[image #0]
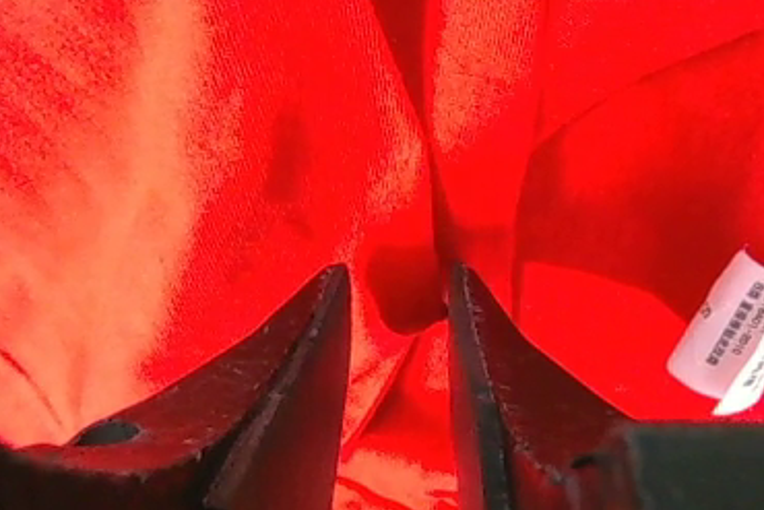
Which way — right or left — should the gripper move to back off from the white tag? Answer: left
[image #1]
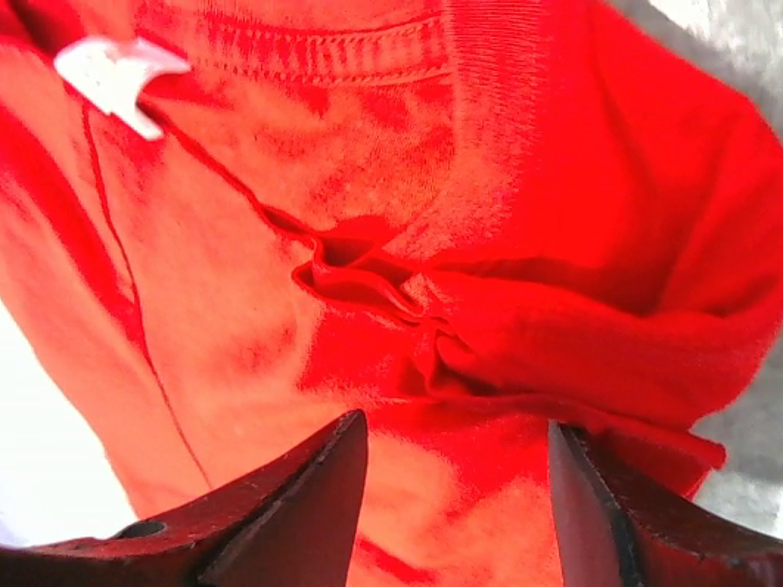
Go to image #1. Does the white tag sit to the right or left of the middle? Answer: left
